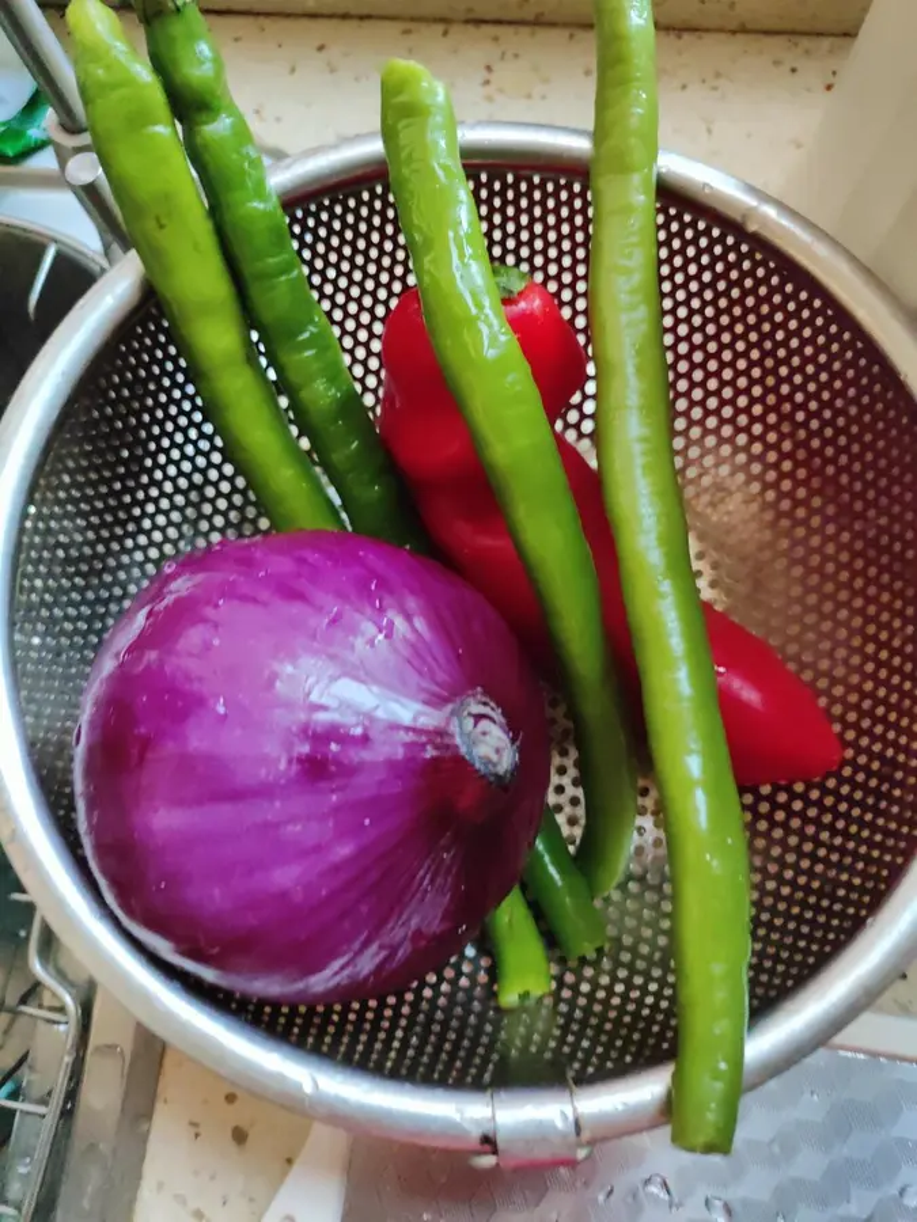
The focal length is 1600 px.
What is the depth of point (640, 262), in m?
0.327
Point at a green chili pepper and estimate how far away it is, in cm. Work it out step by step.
Position in the image: (511, 440)
Edge pixels: (396, 60), (620, 875)
Apparent size = sqrt((620 - 396)^2 + (875 - 60)^2) = 845 px
Actual size: about 17.0 cm
Depth = focal length * actual size / apparent size = 1600 * 17.0 / 845 = 32.2 cm
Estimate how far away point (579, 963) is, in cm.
35.5
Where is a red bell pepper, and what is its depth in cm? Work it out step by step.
Position in the image: (497, 568)
Edge pixels: (383, 352), (819, 775)
Apparent size = sqrt((819 - 383)^2 + (775 - 352)^2) = 607 px
Actual size: about 13.5 cm
Depth = focal length * actual size / apparent size = 1600 * 13.5 / 607 = 35.6 cm
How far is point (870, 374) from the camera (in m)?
0.350
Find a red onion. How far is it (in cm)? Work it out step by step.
Position in the image: (307, 765)
Edge pixels: (99, 883), (519, 651)
Apparent size = sqrt((519 - 99)^2 + (883 - 651)^2) = 480 px
Actual size: about 8.6 cm
Depth = focal length * actual size / apparent size = 1600 * 8.6 / 480 = 28.7 cm
